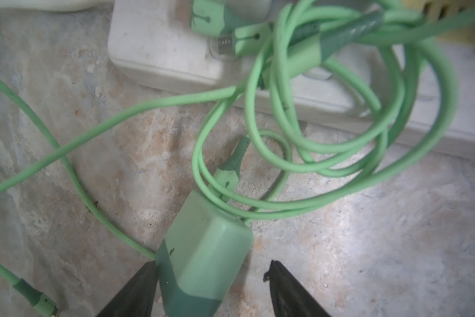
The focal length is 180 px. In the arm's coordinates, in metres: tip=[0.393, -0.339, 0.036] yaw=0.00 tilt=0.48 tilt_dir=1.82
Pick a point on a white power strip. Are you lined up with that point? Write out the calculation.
White power strip: at (162, 55)
Spot straight below the gripper: (214, 266)
Gap right in the picture ~ -0.023 m
Gap up in the picture ~ 0.100 m
Picture right, in the arm's axes = (cos(yaw), sin(yaw)) = (cos(0.00), sin(0.00)) = (1.000, 0.000)
Picture up, in the arm's axes = (-sin(yaw), cos(yaw)) = (0.000, 1.000)
Move = gap right * picture right + gap up * picture up = -0.023 * (1.000, 0.000) + 0.100 * (0.000, 1.000) = (-0.023, 0.100) m
New position = tip + move = (0.393, -0.339) + (-0.023, 0.100) = (0.370, -0.239) m
Length of the move = sqrt((-0.023)**2 + 0.100**2) = 0.103 m
Lined up (within 0.02 m)? 0.103 >= 0.02, so no
